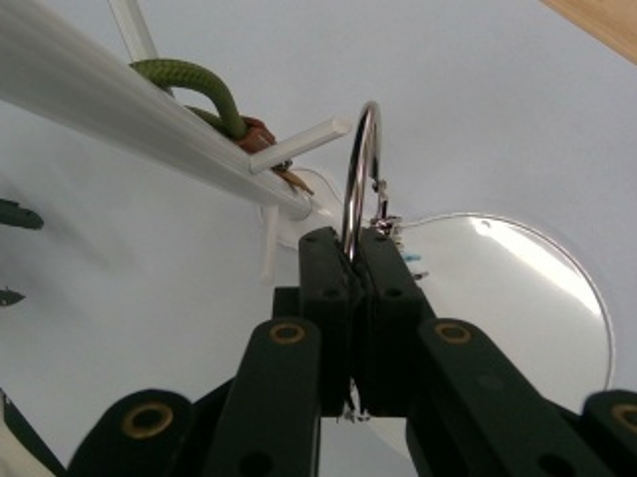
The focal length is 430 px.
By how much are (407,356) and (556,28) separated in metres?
0.297

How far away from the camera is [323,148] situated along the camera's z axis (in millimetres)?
316

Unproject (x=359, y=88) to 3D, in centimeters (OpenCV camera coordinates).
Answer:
(2.9, -10.8, 31.2)

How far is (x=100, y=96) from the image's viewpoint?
95 mm

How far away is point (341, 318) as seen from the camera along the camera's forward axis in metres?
0.080

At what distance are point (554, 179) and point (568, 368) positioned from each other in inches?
4.76

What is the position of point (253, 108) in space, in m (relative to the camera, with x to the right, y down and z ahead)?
(-0.049, -0.099, 0.328)

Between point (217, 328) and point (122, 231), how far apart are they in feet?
0.370

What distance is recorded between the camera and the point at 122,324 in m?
0.342

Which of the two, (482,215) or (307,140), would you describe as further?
(482,215)

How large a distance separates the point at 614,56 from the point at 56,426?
19.50 inches

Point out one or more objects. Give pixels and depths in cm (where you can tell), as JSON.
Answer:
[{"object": "white post", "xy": [112, 110], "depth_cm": 10.1}, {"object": "metal ring", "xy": [359, 163]}]

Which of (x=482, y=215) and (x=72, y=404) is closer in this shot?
(x=482, y=215)

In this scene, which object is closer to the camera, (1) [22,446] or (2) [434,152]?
(2) [434,152]

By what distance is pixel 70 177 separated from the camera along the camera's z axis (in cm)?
35.6

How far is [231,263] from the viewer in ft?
1.070

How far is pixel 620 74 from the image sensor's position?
0.279m

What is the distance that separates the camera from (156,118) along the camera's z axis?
0.380 ft
